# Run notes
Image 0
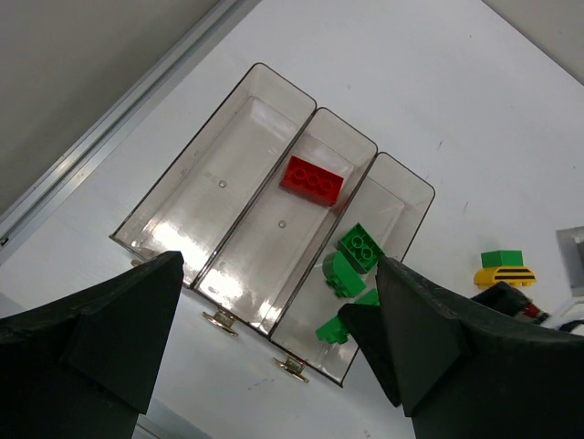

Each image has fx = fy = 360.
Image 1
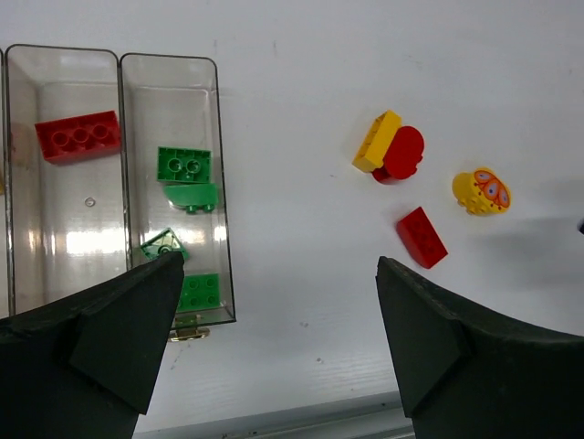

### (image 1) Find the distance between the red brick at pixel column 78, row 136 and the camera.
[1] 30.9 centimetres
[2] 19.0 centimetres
1

